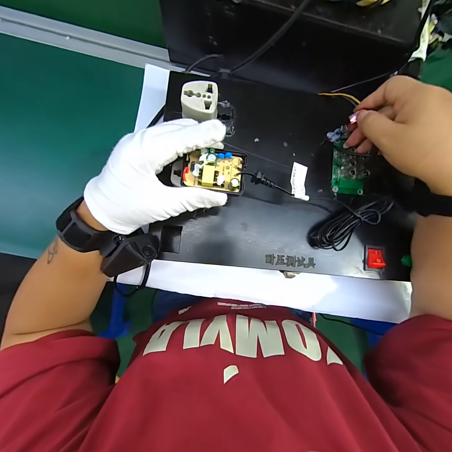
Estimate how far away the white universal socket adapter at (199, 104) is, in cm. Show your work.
Edge pixels: (199, 80), (199, 122)
Real size ≈ 4.7 cm
Apparent size = 122 - 80 = 42 px
Focal length ≈ 220 px
Distance from the camera = focal length × real size / apparent size = 220 × 4.7 / 42 = 24.6 cm
